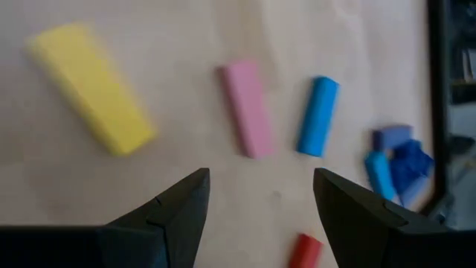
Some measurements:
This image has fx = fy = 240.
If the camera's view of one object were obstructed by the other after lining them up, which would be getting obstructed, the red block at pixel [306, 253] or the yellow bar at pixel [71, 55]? the red block
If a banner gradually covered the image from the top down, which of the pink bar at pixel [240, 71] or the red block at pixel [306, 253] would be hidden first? the pink bar
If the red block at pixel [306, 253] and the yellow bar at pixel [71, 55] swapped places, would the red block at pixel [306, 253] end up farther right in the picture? no
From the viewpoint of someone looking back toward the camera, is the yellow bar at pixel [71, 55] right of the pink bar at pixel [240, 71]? yes
